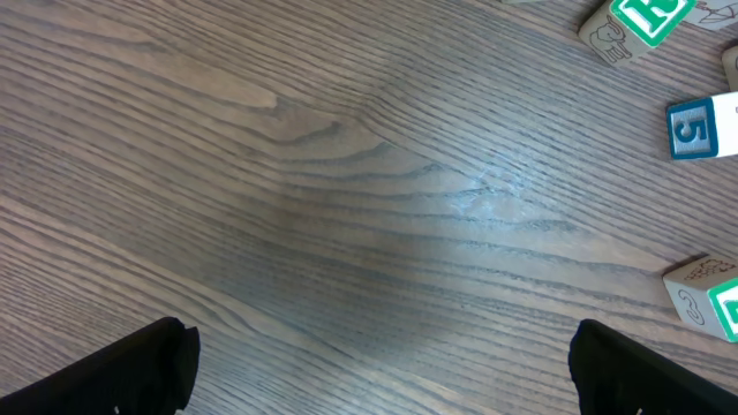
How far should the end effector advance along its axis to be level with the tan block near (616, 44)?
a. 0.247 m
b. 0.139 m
b
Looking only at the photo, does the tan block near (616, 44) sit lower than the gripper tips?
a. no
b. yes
a
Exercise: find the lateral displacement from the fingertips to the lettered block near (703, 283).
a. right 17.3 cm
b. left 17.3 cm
a
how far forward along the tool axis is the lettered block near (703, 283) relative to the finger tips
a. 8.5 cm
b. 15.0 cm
a
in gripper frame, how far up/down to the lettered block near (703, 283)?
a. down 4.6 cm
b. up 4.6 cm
a
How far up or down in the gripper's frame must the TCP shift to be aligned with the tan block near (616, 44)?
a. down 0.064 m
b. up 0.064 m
b
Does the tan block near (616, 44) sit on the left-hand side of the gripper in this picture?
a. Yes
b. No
b
